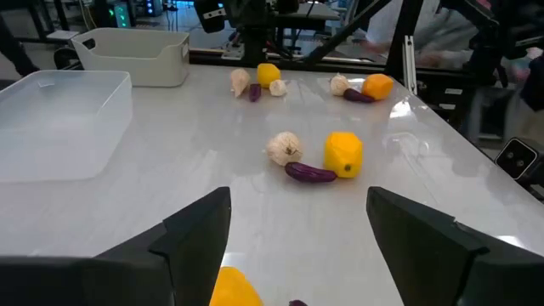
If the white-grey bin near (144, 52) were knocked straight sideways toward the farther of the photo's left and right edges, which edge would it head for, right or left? right
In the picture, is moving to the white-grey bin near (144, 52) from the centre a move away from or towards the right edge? away from
